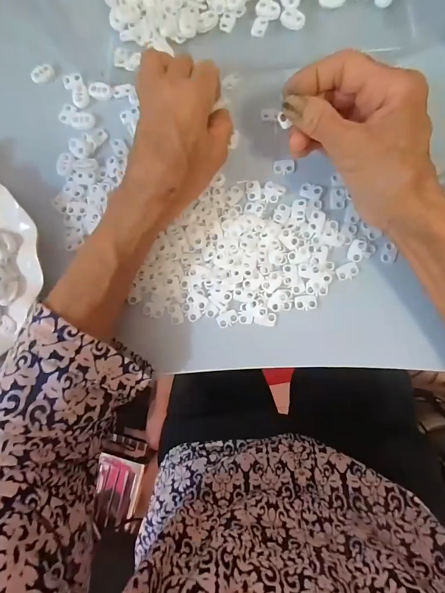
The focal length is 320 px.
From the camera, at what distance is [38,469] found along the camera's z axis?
21.5 centimetres

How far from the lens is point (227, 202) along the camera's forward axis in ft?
0.91

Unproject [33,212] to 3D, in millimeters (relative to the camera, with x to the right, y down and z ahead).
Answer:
(-162, -72, 271)

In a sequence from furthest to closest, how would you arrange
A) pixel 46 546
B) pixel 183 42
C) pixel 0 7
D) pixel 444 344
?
pixel 0 7 → pixel 183 42 → pixel 444 344 → pixel 46 546

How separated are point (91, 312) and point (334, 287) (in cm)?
20.4

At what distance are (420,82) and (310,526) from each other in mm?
354

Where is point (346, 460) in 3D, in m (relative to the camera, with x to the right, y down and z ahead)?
(0.132, 0.176, 0.339)

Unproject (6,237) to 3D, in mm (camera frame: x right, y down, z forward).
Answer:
(-185, -51, 271)

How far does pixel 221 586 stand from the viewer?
0.684ft

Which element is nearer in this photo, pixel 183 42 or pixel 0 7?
pixel 183 42

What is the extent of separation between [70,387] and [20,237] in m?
0.14

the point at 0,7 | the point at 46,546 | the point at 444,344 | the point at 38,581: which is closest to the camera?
the point at 38,581

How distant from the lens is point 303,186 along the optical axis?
277 mm

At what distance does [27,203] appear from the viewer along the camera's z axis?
272 millimetres

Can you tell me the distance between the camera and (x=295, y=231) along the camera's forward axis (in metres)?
0.27

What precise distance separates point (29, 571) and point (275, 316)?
8.67 inches

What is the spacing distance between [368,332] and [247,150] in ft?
0.65

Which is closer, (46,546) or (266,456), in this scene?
(46,546)

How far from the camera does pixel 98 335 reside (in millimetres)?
238

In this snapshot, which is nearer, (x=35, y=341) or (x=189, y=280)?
(x=35, y=341)

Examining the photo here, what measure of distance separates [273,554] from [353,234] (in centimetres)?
26.8

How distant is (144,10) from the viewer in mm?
290

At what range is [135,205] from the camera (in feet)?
0.74
